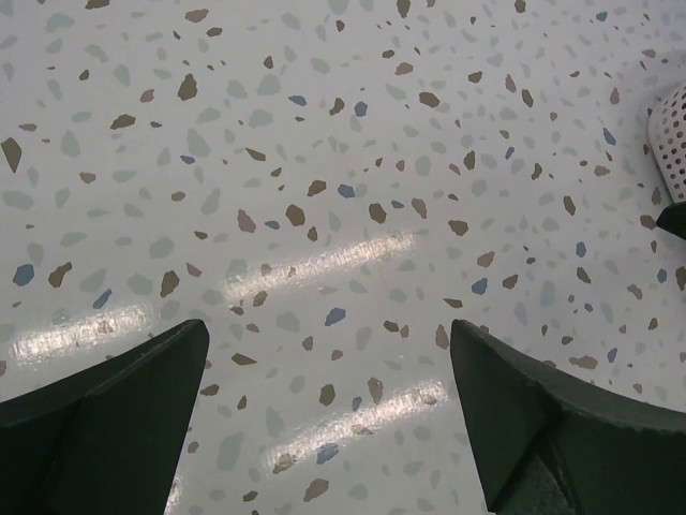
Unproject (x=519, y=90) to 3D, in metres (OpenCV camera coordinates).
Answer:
(0.175, -0.176, 0.428)

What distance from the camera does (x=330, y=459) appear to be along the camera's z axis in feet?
1.027

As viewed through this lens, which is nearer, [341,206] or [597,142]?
[341,206]

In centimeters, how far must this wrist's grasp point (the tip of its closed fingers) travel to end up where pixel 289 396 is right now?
18.8

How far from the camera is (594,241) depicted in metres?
0.414

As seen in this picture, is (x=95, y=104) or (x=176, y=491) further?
(x=95, y=104)

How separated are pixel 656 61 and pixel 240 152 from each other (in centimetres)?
49.5

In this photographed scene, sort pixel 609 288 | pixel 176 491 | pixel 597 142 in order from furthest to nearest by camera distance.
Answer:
pixel 597 142 → pixel 609 288 → pixel 176 491

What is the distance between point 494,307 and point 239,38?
32.7 cm

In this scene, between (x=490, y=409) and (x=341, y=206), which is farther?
(x=341, y=206)

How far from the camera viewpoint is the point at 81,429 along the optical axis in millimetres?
78

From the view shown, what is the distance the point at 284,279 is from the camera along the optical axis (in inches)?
13.05

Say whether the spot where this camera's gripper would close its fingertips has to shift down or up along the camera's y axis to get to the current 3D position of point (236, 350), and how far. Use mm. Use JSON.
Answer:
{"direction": "down", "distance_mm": 42}

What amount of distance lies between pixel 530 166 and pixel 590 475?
15.58 inches

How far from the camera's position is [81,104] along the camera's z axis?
0.320m

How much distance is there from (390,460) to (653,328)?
296 millimetres

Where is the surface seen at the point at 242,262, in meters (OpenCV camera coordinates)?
(-0.084, 0.001, 0.326)

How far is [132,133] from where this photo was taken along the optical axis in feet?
1.066

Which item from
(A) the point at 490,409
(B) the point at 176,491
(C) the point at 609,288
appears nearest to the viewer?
(A) the point at 490,409

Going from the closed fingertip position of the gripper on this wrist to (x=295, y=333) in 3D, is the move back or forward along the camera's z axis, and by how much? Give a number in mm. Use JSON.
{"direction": "forward", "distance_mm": 177}

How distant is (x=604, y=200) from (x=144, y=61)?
0.451 m

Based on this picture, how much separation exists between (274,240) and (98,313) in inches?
5.38

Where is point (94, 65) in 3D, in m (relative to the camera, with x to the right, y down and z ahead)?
(-0.203, -0.155, 0.328)

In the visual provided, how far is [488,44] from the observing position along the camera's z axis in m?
0.430

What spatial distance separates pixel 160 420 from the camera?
0.362 ft

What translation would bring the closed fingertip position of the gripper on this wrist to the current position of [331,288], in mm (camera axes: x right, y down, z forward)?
(-7, -2, 191)

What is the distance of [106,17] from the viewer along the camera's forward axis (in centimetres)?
33.8
